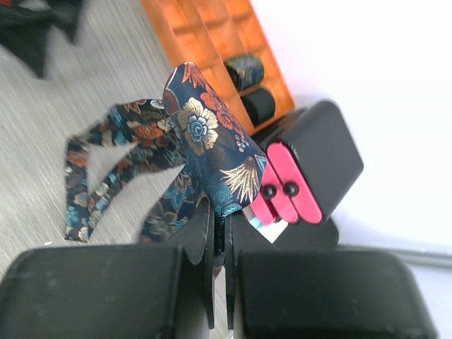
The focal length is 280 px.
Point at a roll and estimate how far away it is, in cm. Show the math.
Position in the image: (259, 104)
Endpoints: (253, 91), (267, 119)
Size in pixels = √((267 − 253)² + (119 − 91)²) = 31 px
Physical size ≈ 7.0 cm
Distance = focal length × physical size ÷ size in pixels = 280 × 7.0 ÷ 31 = 63.2 cm
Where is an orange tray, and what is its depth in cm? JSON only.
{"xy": [201, 32], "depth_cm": 59.5}
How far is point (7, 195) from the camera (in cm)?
39.0
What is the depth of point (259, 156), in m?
0.12
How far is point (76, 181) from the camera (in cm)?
44.0
